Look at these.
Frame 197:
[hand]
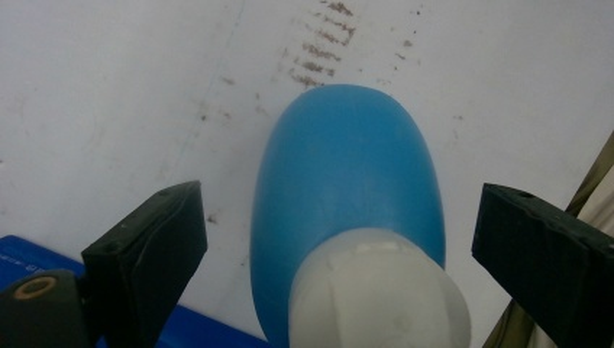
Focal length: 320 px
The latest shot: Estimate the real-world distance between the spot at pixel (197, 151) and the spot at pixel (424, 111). ~0.173 m
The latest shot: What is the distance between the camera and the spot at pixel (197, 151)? ~0.231 m
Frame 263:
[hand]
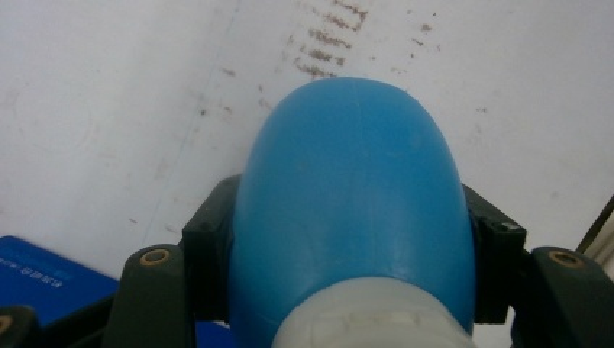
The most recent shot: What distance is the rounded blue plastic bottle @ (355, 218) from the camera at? ~0.070 m
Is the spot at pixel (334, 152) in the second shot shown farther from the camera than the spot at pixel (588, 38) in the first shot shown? nope
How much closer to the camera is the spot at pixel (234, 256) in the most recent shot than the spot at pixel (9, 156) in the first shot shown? 0.146 m
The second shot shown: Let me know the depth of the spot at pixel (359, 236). ~0.068 m
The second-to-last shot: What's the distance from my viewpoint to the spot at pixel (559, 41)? ~0.237 m
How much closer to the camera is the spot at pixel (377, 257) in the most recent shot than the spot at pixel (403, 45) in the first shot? 0.163 m
